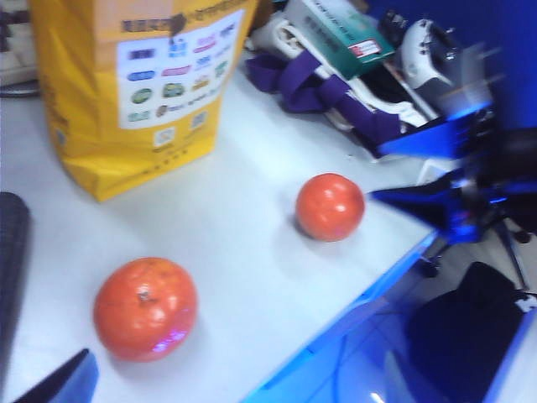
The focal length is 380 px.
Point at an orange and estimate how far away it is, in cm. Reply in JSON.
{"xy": [330, 206], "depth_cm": 39.7}
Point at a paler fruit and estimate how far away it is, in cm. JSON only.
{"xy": [145, 308], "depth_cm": 27.0}
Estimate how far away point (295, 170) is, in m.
0.503
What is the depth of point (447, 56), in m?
0.624
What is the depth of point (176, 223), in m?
0.400
